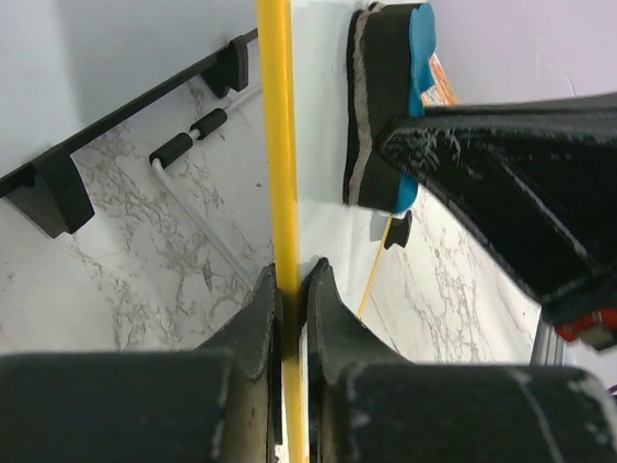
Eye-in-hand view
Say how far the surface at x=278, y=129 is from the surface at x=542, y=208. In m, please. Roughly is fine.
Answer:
0.09
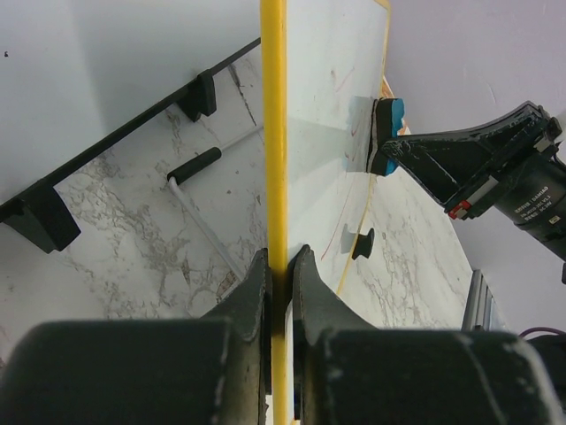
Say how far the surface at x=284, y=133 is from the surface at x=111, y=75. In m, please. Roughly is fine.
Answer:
0.14
